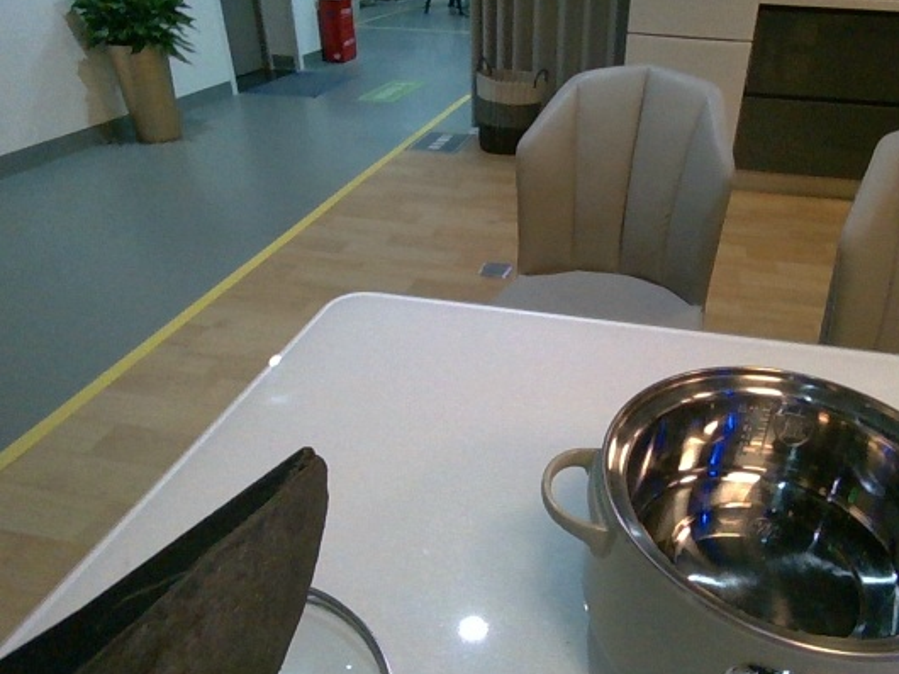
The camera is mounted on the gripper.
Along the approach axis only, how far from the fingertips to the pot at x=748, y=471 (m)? ~0.317 meters.
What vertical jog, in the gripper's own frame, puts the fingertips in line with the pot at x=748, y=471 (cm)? Down: 27.5 centimeters.
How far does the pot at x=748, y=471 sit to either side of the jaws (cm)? Right: 14.9 centimeters.
